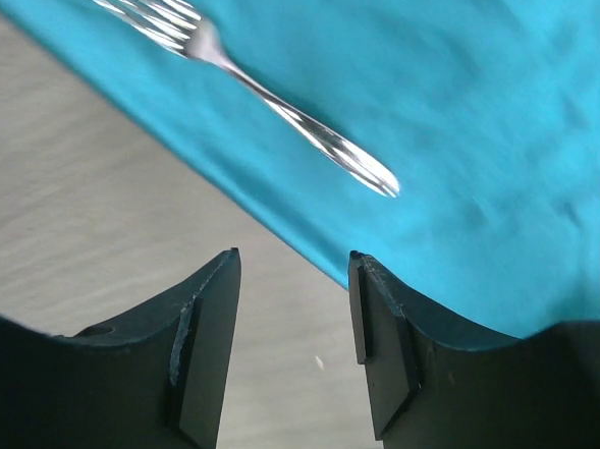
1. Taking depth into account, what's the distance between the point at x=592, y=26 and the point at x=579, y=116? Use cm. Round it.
They're about 4 cm apart.
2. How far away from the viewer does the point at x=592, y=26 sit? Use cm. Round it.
Depth: 19 cm.
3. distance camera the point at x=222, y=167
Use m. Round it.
It's roughly 0.25 m from the lens.
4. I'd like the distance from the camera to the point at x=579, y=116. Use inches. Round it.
Close to 8 in.
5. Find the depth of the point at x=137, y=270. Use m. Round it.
Maybe 0.29 m.
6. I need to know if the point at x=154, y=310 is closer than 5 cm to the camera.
No
